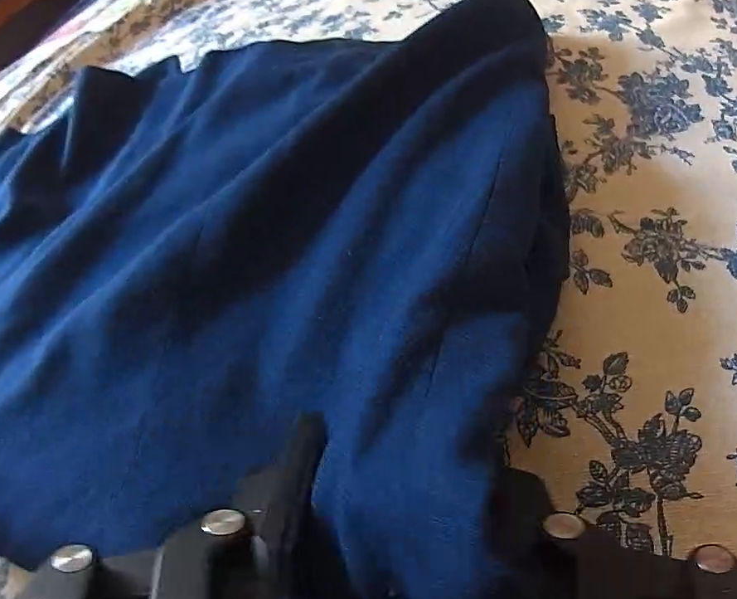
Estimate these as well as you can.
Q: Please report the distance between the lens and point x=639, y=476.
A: 4.4 inches
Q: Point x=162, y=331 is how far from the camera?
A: 5.9 inches
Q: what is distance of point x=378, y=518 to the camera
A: 3.4 inches
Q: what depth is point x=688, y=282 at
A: 6.0 inches
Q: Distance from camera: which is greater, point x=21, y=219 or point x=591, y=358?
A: Point x=21, y=219
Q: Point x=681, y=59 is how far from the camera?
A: 9.8 inches
